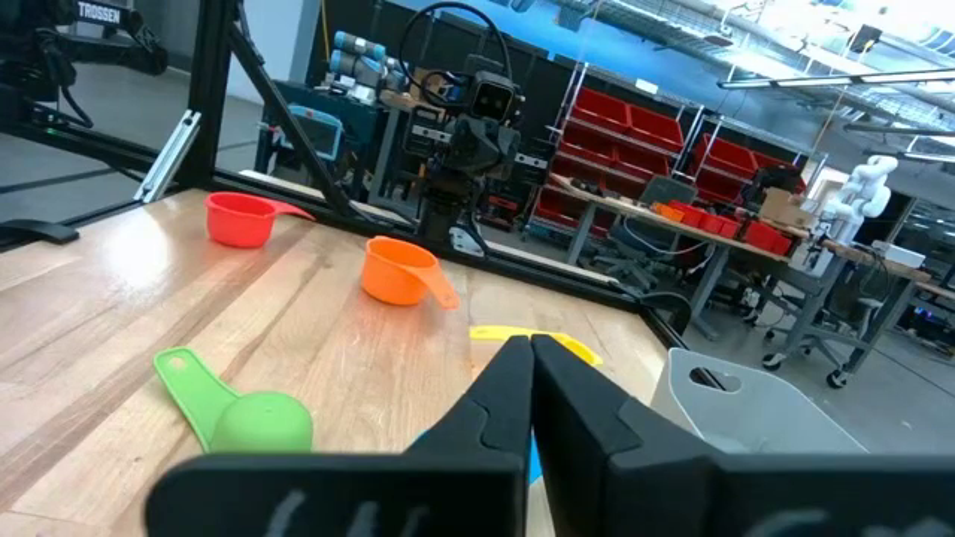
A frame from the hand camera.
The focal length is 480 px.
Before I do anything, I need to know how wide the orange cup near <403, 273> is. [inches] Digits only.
3.5
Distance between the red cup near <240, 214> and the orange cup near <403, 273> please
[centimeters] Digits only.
19.6
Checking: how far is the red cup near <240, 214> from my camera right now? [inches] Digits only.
21.0
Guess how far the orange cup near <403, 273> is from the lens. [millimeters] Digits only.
521
